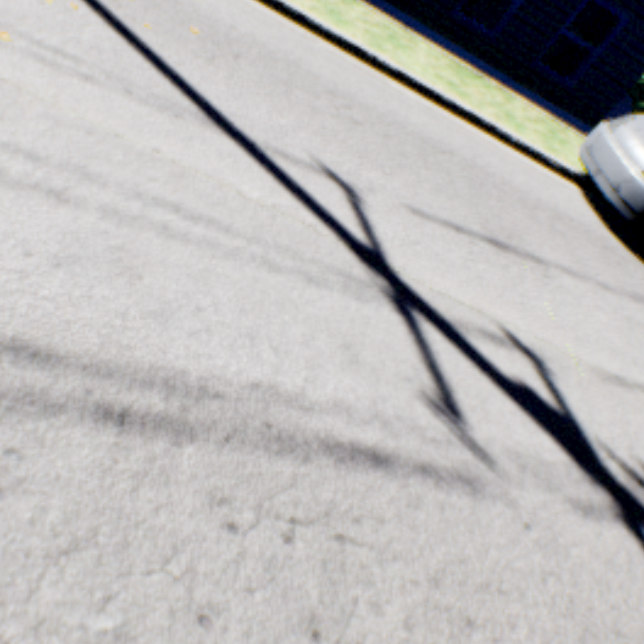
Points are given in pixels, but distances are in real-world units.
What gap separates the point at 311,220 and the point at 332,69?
3.44 metres

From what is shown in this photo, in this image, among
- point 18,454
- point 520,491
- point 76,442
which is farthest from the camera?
point 520,491

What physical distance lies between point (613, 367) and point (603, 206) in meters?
4.48

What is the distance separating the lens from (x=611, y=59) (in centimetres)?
1599

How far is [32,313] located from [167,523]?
39.1 inches

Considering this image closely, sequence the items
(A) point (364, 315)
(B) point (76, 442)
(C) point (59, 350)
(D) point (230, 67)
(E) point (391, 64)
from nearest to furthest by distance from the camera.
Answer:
(B) point (76, 442) → (C) point (59, 350) → (A) point (364, 315) → (D) point (230, 67) → (E) point (391, 64)

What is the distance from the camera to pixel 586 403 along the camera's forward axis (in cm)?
536

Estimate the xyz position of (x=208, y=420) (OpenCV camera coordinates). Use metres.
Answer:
(-0.47, 0.39, 3.11)

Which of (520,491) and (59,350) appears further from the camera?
(520,491)

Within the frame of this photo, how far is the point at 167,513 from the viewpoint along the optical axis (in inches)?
105

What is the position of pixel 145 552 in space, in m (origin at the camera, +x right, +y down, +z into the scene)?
(-0.58, 0.74, 2.49)

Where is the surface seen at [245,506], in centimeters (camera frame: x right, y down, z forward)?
(-30, 68, 290)

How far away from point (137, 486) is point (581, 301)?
5.07m

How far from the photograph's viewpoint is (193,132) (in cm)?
495

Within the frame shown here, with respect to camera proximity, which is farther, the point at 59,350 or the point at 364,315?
the point at 364,315

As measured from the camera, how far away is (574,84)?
53.1ft

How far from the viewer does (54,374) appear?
2799mm

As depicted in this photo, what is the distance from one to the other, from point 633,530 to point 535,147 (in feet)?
20.6

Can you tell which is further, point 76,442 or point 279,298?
point 279,298

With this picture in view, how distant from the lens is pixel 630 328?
7033mm

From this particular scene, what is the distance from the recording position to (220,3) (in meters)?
7.38

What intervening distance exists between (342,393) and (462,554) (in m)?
0.89

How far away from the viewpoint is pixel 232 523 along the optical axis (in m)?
2.80
